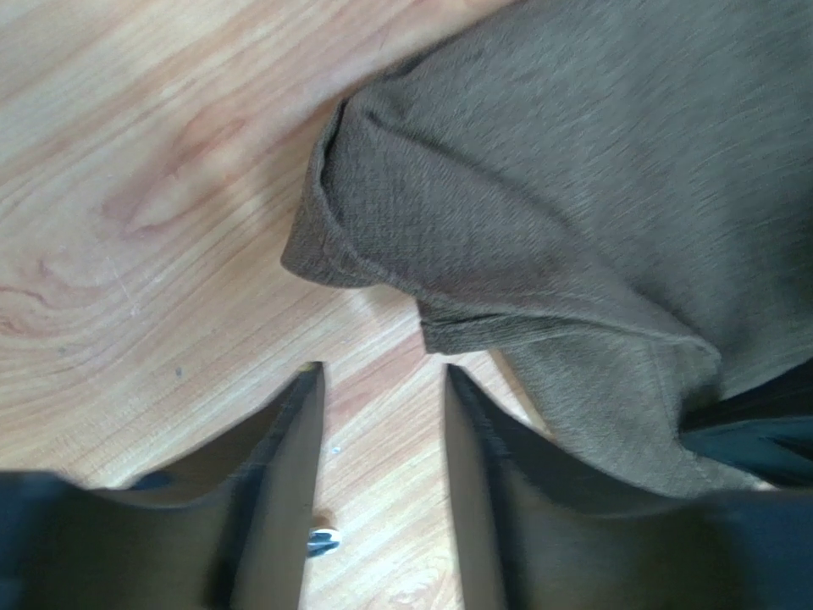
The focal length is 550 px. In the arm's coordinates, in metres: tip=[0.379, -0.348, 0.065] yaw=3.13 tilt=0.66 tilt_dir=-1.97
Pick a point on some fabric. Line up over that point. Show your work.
Fabric: pixel (577, 180)
Going straight down, the gripper lands at: (346, 327)
Offset right in the image ~ 0.084 m
Offset up in the image ~ 0.051 m
Image right, in the arm's axes = (cos(yaw), sin(yaw)) = (cos(3.13), sin(3.13)) = (-1.000, 0.012)
Image up, in the arm's axes = (-sin(yaw), cos(yaw)) = (-0.012, -1.000)
Move = offset right * image right + offset up * image up = 0.084 * (-1.000, 0.012) + 0.051 * (-0.012, -1.000) = (-0.085, -0.050) m
New position = tip + move = (0.379, -0.348) + (-0.085, -0.050) = (0.294, -0.398) m
Length of the move = sqrt((-0.085)**2 + (-0.050)**2) = 0.099 m
Lined up to begin with (within 0.02 m)? 0.099 >= 0.02, so no
